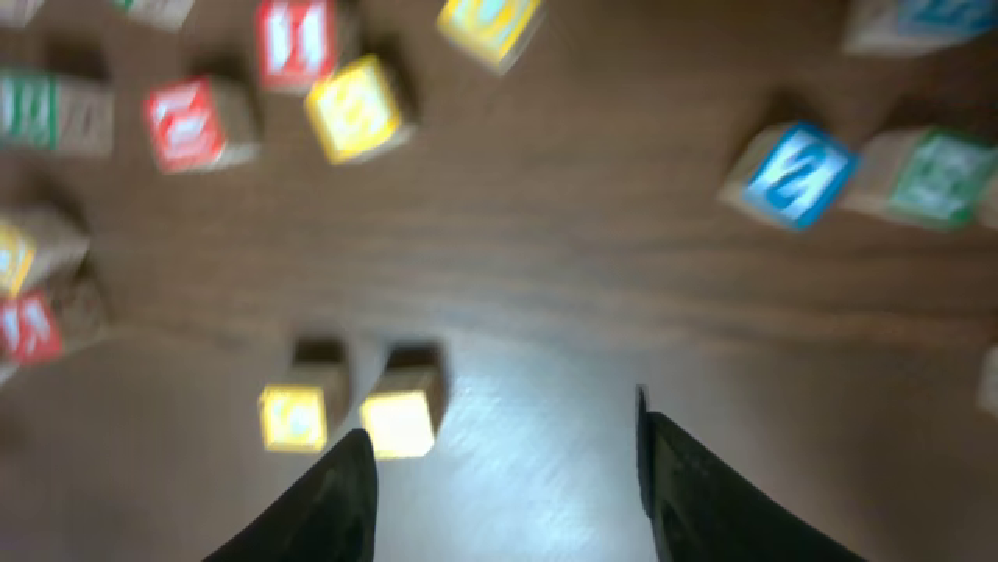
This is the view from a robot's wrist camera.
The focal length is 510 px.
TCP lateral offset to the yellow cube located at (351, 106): left: 58 mm
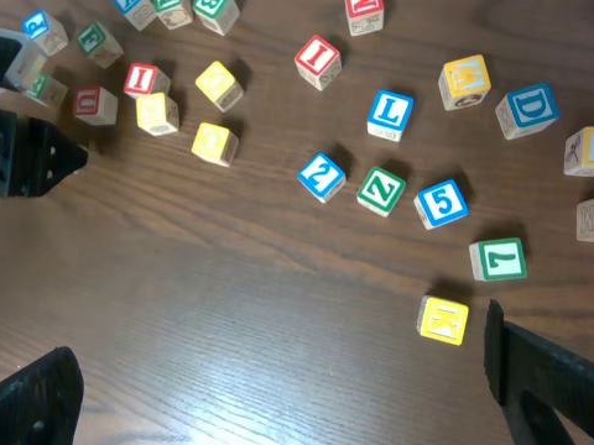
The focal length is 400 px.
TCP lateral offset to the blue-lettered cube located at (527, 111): right: 197 mm
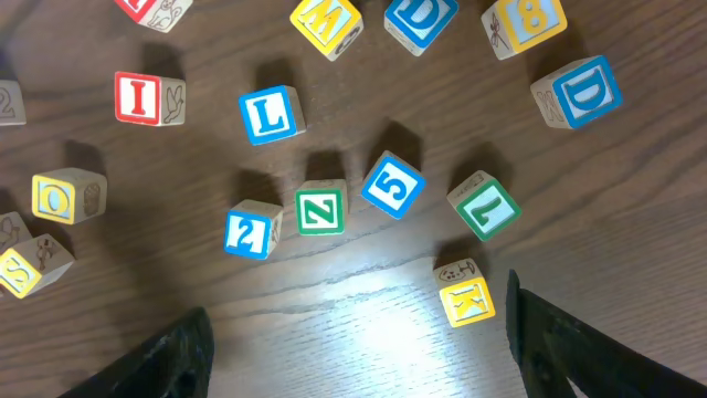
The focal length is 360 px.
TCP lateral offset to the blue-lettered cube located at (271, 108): left: 48 mm
